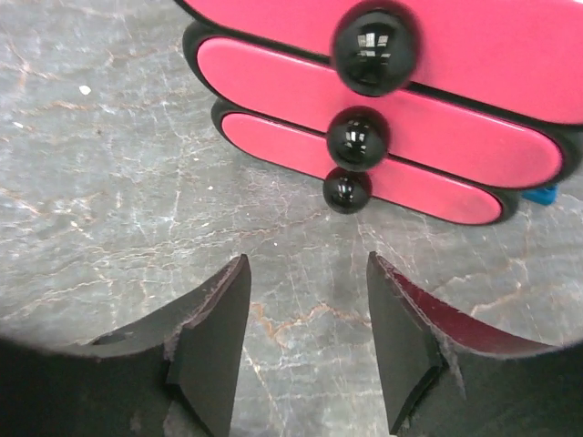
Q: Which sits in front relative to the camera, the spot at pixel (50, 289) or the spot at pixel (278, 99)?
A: the spot at pixel (278, 99)
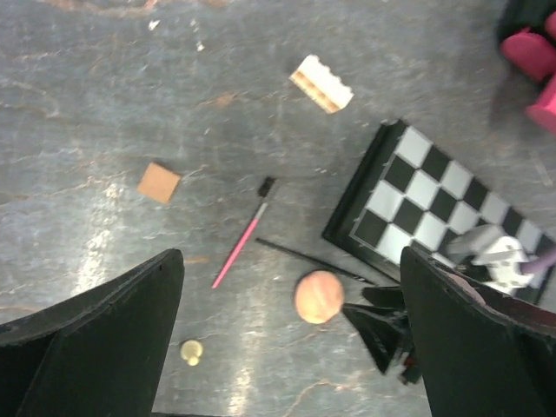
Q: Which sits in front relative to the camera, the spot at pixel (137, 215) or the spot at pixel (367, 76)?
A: the spot at pixel (137, 215)
